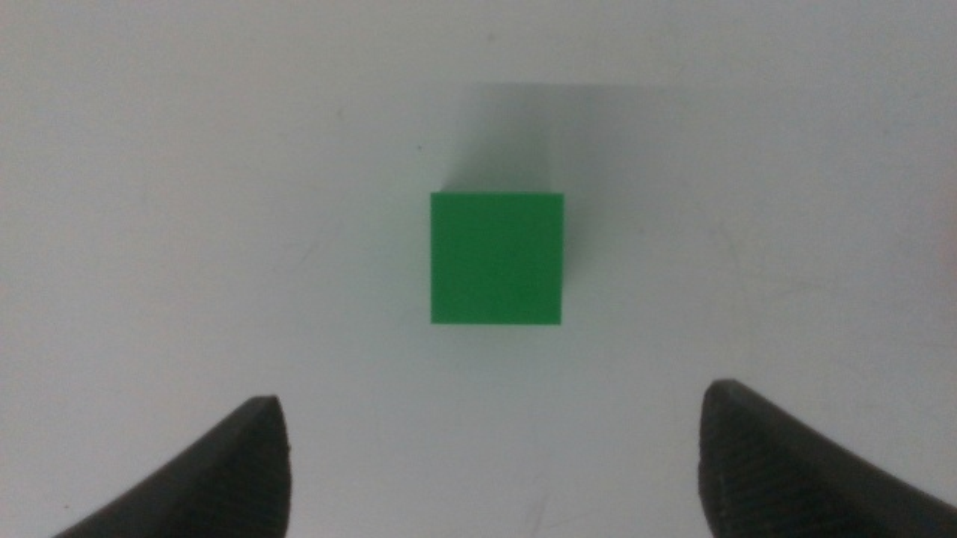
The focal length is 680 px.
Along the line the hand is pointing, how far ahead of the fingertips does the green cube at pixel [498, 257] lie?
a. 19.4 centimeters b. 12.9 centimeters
b. 12.9 centimeters

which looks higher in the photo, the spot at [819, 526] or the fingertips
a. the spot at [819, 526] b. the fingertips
b. the fingertips

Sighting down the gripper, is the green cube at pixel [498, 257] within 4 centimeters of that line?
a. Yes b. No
a. Yes

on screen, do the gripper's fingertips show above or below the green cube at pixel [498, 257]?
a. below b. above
a. below

